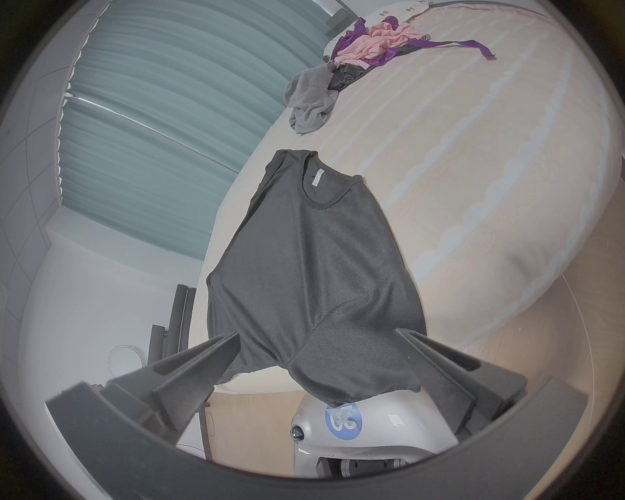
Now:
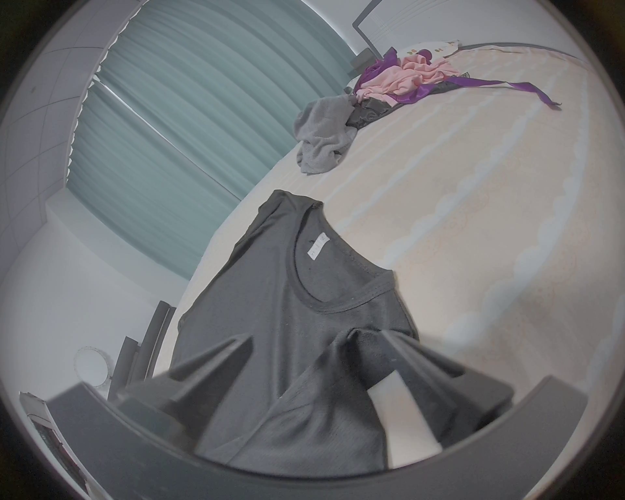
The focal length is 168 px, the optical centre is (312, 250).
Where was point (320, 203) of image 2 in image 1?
[315, 152]
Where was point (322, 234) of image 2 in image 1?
[320, 170]
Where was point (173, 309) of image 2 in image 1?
[192, 289]
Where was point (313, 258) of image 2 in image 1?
[316, 185]
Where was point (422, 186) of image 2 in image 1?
[379, 128]
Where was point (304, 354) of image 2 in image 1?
[318, 234]
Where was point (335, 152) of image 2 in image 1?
[322, 113]
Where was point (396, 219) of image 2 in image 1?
[364, 150]
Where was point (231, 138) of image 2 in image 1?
[219, 115]
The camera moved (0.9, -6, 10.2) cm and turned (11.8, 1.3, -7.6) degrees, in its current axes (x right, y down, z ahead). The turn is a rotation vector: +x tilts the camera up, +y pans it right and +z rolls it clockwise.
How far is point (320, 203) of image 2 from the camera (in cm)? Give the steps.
Match in image 1: (315, 152)
Lens distortion: too large to triangulate
Estimated depth ≈ 24.9 cm
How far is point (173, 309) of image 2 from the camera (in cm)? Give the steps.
Match in image 1: (192, 289)
Lens distortion: too large to triangulate
Estimated depth ≈ 176.4 cm
